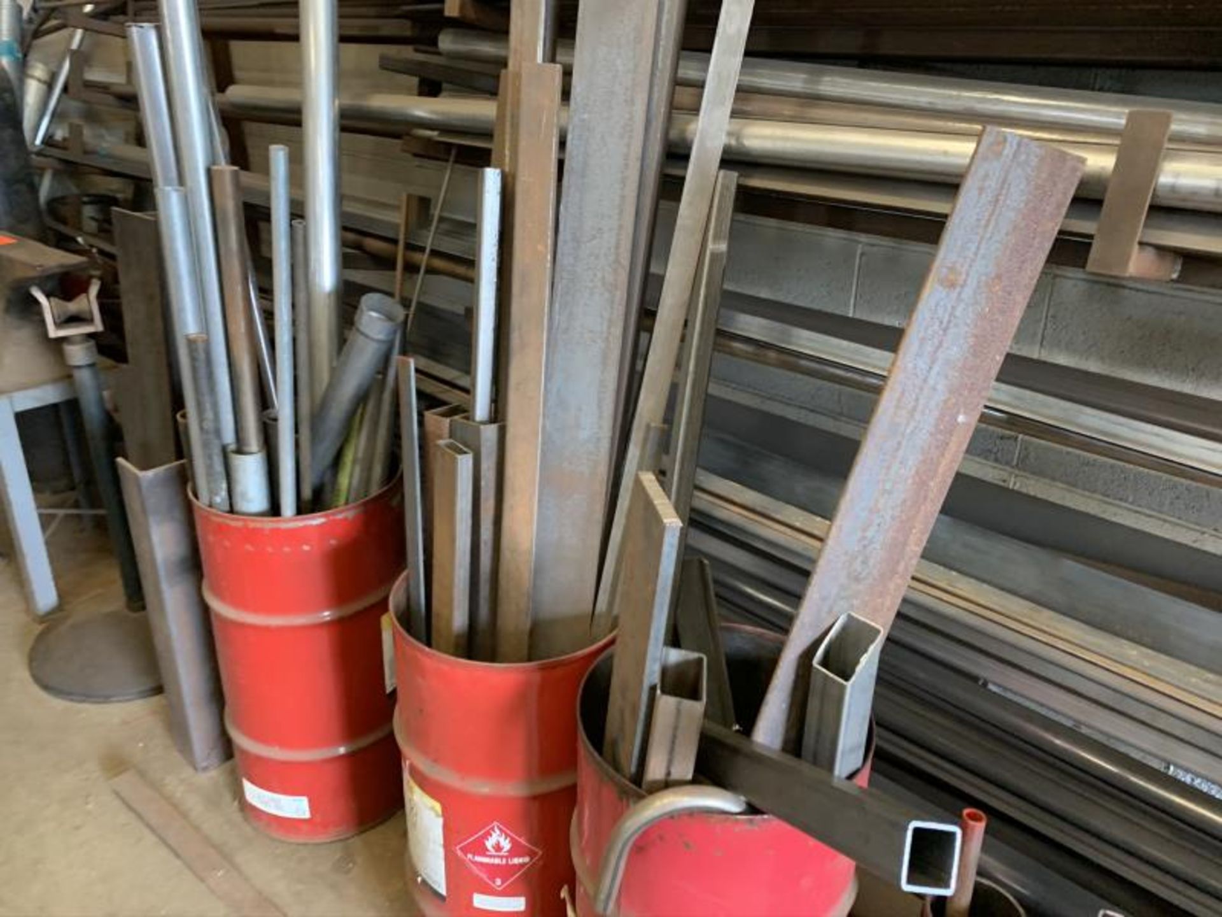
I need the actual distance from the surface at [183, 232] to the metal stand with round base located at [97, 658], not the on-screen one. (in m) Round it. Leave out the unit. 1.3
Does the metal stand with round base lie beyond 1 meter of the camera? yes
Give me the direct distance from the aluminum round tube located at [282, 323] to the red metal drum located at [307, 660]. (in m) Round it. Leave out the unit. 0.6
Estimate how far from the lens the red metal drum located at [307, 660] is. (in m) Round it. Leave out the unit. 2.2
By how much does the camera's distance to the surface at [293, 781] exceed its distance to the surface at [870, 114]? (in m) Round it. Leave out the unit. 0.5
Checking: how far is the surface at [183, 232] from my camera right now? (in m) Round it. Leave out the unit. 2.0
